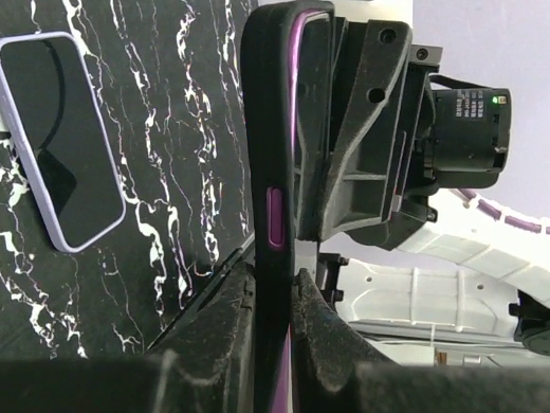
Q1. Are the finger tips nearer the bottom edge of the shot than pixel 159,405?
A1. Nope.

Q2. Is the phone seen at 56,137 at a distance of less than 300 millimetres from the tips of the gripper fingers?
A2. Yep.

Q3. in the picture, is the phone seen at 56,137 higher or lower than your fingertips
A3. Higher.

